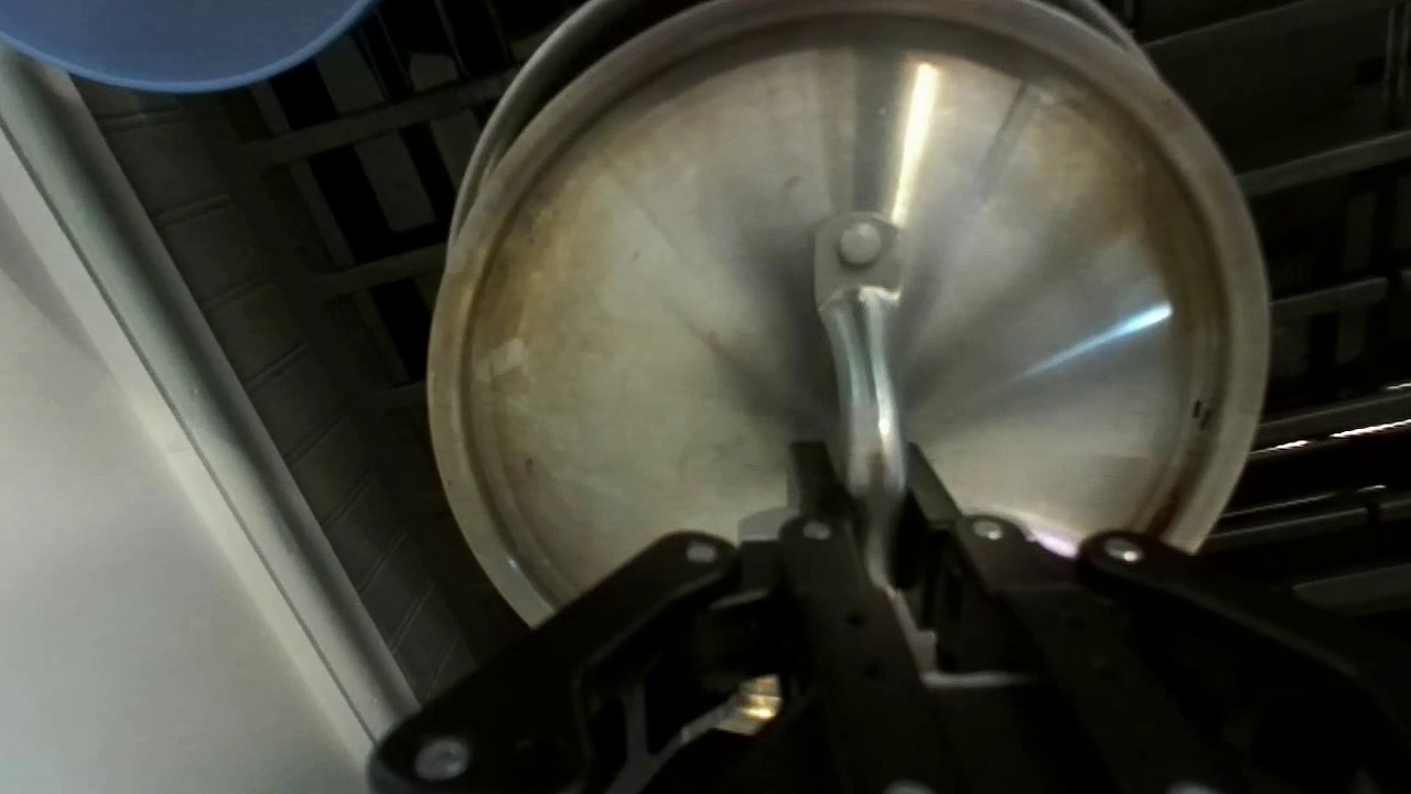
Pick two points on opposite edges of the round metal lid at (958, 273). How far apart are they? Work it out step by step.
Actual span: about 17.8 cm
Edges: (432, 332), (1255, 240)
Apparent span = sqrt((1255 - 432)^2 + (332 - 240)^2) = 828 px
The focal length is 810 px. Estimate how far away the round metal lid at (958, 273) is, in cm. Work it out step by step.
Depth = focal length * actual span / apparent span = 810 * 17.8 / 828 = 17.4 cm
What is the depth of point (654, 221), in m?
0.178
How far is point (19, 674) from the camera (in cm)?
29.4
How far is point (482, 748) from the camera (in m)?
0.084
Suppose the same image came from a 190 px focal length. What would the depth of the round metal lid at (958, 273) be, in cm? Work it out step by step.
Depth = focal length * actual span / apparent span = 190 * 17.8 / 828 = 4.1 cm
